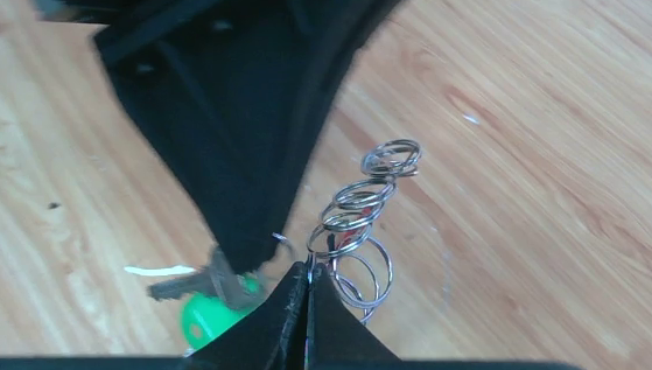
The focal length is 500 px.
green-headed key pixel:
x=212, y=304
